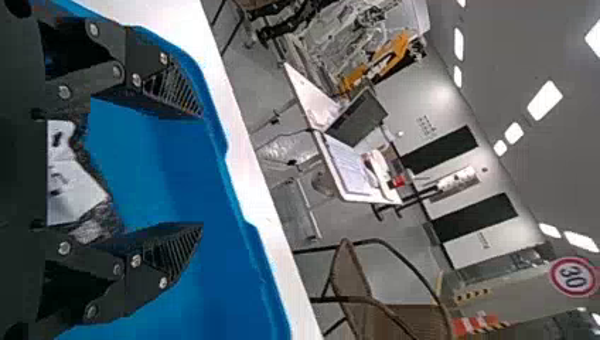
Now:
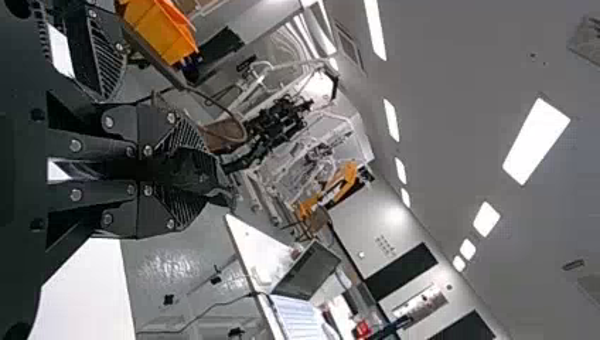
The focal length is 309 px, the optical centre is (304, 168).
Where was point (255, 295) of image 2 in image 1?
[311, 131]
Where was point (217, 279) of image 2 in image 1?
[276, 121]
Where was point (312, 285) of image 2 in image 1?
[357, 133]
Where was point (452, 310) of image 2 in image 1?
[481, 191]
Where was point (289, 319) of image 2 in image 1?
[338, 155]
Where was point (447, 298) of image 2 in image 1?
[480, 179]
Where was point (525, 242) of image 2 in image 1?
[581, 127]
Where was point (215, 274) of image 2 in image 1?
[275, 116]
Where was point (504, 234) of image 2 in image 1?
[561, 118]
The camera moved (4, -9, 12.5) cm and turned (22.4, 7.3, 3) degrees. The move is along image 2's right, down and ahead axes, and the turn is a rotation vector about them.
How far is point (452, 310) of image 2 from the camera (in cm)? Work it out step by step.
Match in image 1: (481, 191)
Lens distortion: small
Without the rotation = (481, 191) rotated by (-22.4, -7.3, -3) degrees = (451, 308)
Disparity in y = 308 - 310 = -2 px, too small to triangulate
Estimated depth ≈ 813.8 cm
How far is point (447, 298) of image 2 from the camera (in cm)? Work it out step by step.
Match in image 1: (480, 179)
Lens distortion: small
Without the rotation = (480, 179) rotated by (-22.4, -7.3, -3) degrees = (447, 295)
Disparity in y = 295 - 298 = -3 px, too small to triangulate
Estimated depth ≈ 812.7 cm
